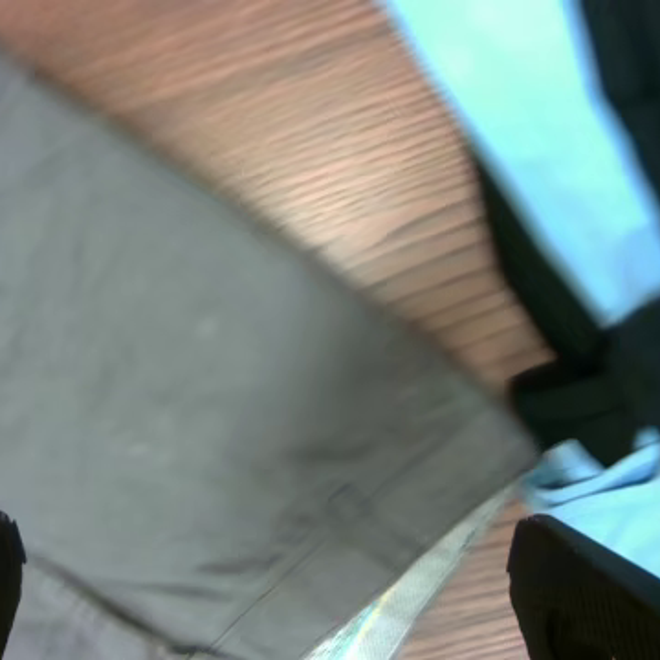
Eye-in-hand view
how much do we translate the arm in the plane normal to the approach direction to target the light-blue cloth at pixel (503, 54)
Needs 101 mm to the right and 73 mm up to point at the light-blue cloth at pixel (503, 54).

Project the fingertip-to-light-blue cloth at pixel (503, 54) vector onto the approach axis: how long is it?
It's 208 mm.

